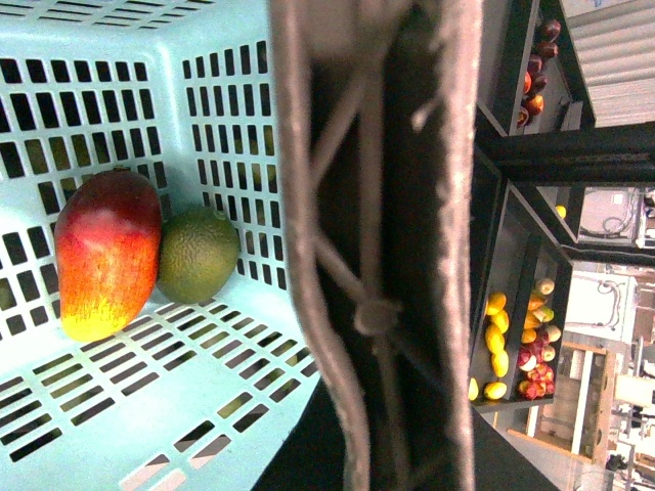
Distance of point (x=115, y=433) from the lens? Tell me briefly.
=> About 227 mm.
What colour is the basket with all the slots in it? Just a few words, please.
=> Pale blue
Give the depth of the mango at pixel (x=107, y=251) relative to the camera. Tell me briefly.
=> Depth: 234 mm.
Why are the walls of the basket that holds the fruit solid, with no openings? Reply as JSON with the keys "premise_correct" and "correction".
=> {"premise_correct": false, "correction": "The basket's walls aren't solid; they have rows of openings."}
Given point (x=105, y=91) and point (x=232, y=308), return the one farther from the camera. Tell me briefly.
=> Looks like point (x=232, y=308).
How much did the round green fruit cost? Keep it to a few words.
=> Can't tell from the photo
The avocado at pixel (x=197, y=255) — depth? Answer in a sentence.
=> I'd estimate 282 mm.
